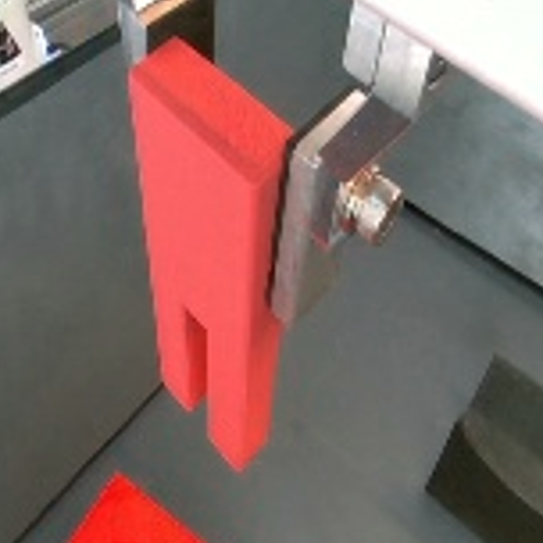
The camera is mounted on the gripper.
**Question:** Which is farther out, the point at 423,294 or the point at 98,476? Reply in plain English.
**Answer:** the point at 423,294

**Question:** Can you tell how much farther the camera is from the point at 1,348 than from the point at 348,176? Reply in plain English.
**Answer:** Looks like 11.3in.

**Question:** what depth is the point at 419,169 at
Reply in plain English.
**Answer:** Looks like 25.4in.

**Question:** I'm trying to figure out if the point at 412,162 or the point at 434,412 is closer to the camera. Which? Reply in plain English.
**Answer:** Looks like the point at 434,412.

